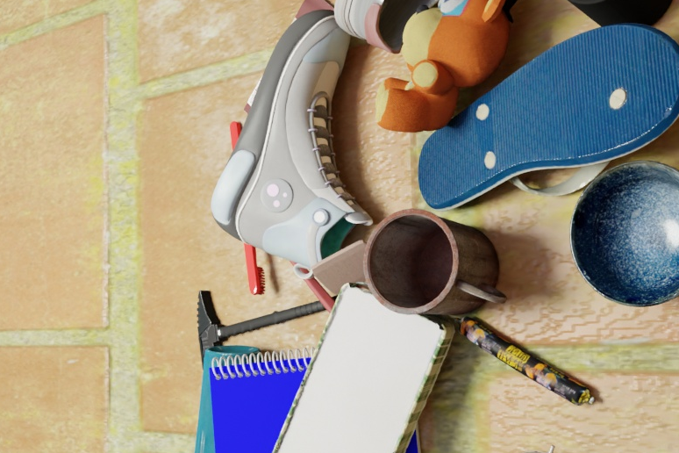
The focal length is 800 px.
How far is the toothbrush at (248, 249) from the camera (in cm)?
91.5
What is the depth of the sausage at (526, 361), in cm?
72.9
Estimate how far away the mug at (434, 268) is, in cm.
71.8
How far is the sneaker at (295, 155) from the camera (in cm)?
82.6
